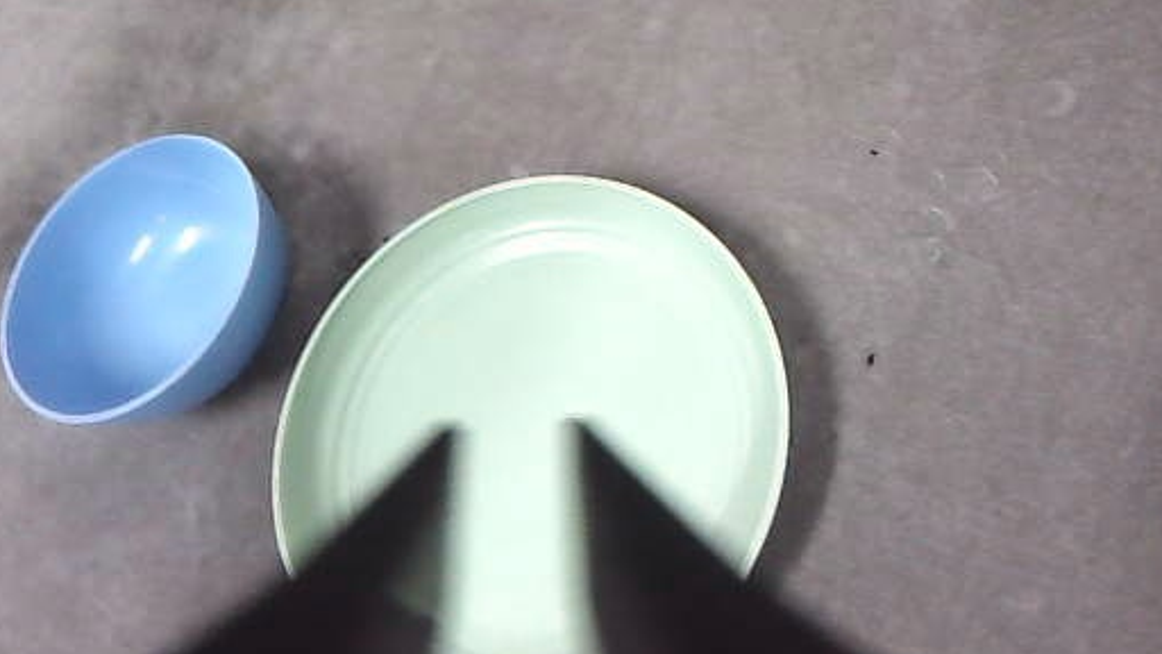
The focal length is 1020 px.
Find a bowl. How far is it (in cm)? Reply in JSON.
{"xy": [146, 284], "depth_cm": 49.4}
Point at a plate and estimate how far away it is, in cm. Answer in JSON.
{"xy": [541, 303], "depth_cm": 41.4}
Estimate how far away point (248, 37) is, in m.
0.568
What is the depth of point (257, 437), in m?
0.441
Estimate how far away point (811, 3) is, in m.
0.433
